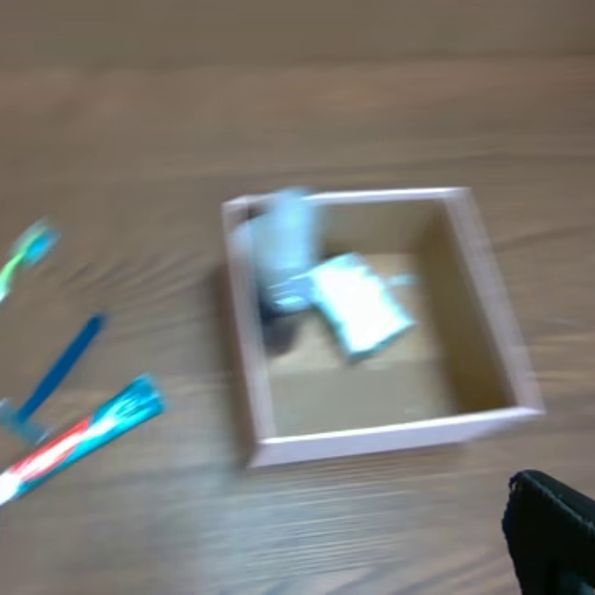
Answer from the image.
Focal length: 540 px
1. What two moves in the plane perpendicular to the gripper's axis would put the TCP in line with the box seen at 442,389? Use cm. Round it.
right by 17 centimeters; down by 20 centimeters
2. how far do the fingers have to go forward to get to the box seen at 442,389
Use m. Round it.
about 0.31 meters
